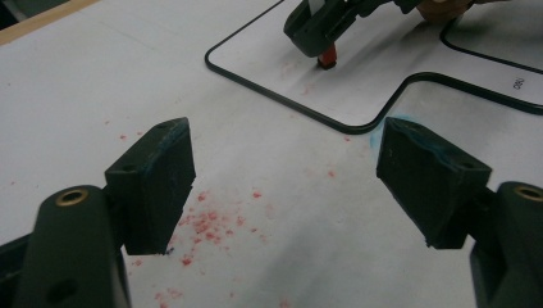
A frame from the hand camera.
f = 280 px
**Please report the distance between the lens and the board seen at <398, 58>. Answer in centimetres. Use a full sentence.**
In camera coordinates, the board seen at <398, 58> has a depth of 22cm.

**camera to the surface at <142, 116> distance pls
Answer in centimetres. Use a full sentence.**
The range from the camera to the surface at <142, 116> is 21cm.

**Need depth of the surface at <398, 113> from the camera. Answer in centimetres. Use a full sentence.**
Judging by eye, the surface at <398, 113> is 19cm from the camera.

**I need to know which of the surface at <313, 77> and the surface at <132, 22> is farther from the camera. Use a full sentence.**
In terms of distance to the camera, between the surface at <313, 77> and the surface at <132, 22> the larger belongs to the surface at <132, 22>.

